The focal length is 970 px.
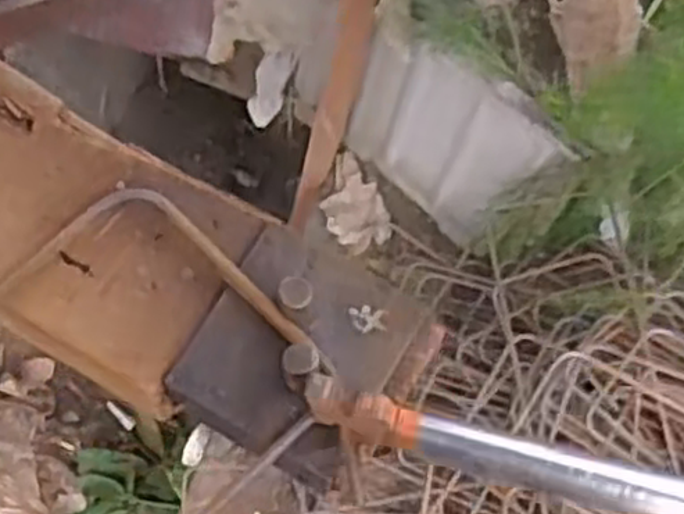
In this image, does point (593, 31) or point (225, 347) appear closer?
point (225, 347)

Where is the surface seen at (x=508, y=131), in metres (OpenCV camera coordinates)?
(0.193, -0.143, 1.162)

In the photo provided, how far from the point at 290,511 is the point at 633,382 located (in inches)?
19.30

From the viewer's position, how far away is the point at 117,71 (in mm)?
1881

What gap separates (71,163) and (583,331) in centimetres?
77.1

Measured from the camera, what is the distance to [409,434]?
40.0cm

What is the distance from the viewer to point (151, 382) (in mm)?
450

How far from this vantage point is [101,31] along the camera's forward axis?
1468 mm

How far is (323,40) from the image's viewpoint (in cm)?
126.8

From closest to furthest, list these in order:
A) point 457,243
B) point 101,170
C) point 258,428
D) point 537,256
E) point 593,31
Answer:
point 258,428, point 101,170, point 593,31, point 537,256, point 457,243

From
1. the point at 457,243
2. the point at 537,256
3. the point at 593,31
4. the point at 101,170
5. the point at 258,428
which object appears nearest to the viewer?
the point at 258,428

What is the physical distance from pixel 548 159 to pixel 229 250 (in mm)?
718

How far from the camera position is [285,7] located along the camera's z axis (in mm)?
1256

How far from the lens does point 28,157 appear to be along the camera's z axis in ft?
1.63

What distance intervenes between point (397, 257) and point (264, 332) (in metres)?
0.94

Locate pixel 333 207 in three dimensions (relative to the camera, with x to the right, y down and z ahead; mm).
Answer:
(-14, -68, 1411)

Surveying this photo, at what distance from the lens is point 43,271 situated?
46.4 centimetres

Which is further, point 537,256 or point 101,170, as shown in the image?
point 537,256

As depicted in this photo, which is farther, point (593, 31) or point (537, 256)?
point (537, 256)

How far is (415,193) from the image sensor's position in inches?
55.32

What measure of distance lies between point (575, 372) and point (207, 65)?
28.76 inches

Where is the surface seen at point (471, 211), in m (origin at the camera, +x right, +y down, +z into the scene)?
(0.172, -0.058, 1.328)

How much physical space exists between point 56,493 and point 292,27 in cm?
99.4
